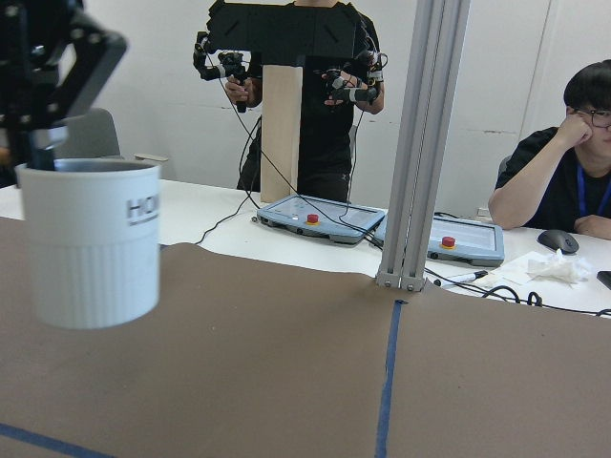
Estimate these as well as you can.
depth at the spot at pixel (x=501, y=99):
226 centimetres.
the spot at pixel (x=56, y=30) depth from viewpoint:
31 centimetres.
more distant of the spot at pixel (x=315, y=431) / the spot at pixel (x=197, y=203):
The spot at pixel (x=197, y=203).
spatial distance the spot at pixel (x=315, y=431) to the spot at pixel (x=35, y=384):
28 centimetres.
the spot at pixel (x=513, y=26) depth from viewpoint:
214 centimetres.
